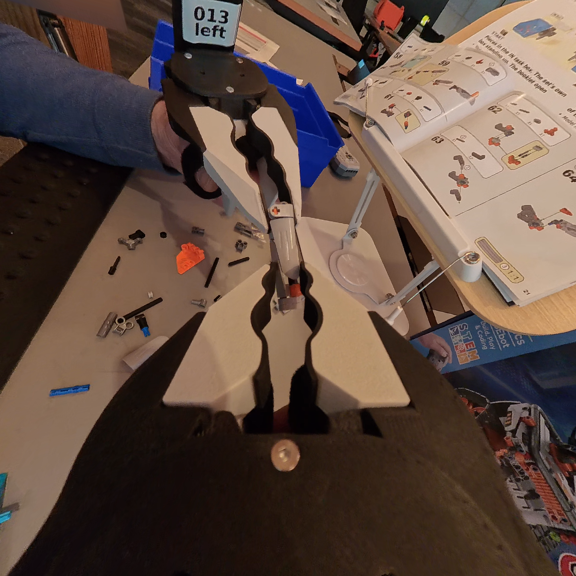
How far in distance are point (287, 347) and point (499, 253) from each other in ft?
0.73

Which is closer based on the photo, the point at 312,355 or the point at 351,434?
the point at 351,434

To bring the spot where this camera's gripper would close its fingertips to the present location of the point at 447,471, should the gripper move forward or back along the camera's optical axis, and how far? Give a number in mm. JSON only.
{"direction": "back", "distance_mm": 102}

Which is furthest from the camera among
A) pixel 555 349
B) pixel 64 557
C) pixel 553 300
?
pixel 555 349

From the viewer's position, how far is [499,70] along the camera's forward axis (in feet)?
0.79

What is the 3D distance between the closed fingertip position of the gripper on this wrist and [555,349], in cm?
26.0

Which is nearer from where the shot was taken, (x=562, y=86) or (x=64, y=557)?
(x=64, y=557)

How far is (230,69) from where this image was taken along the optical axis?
0.618ft

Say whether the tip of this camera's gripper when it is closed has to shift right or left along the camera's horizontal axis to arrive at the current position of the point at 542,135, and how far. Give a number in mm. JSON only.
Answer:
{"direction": "right", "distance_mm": 230}

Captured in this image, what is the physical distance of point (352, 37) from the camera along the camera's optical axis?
1.40 meters

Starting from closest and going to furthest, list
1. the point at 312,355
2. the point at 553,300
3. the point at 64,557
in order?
the point at 64,557 → the point at 312,355 → the point at 553,300

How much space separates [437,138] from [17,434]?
44.1 cm

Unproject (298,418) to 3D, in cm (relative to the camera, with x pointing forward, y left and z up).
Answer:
(24.2, -1.1, -13.1)

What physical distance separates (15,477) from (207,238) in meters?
0.27

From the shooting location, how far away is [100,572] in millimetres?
36

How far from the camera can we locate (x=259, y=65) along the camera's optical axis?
1.474ft

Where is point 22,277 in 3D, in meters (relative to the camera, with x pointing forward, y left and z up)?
(0.208, 0.229, 0.009)

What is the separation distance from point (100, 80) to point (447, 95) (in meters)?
0.35

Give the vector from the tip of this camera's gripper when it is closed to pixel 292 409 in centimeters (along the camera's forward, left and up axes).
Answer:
(9.8, -0.4, -14.1)

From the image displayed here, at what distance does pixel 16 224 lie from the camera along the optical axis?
226 millimetres

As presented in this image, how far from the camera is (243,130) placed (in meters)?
0.20

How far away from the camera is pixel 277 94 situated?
0.650 ft

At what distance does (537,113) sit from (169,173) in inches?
15.30

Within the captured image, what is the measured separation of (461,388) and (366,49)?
5.43 metres

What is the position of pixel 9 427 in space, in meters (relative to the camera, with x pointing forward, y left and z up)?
(0.175, 0.202, -0.101)

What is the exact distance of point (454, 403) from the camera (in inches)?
2.49
